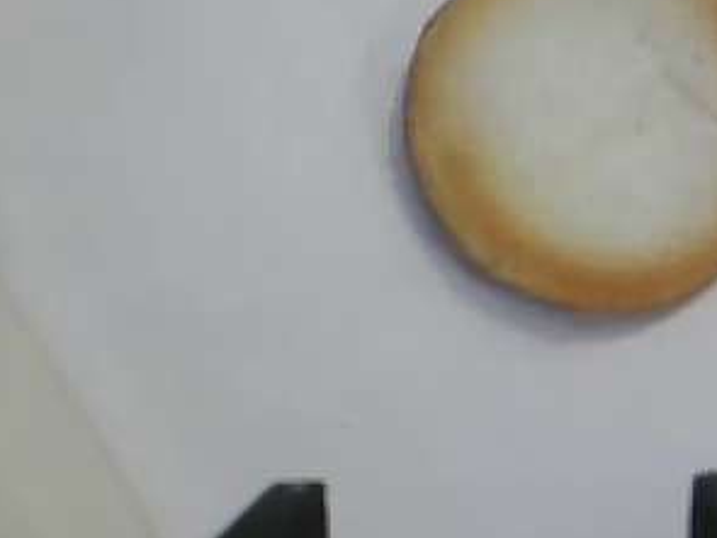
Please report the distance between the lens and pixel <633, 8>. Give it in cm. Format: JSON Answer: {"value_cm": 28.3}
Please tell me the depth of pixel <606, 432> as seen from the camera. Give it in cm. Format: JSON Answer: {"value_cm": 29.6}
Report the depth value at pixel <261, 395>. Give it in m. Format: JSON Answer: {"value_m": 0.301}
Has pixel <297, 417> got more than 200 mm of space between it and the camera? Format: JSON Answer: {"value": true}
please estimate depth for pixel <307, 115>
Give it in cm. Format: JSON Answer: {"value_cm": 30.4}
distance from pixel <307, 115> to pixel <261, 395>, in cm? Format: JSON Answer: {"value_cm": 7.1}
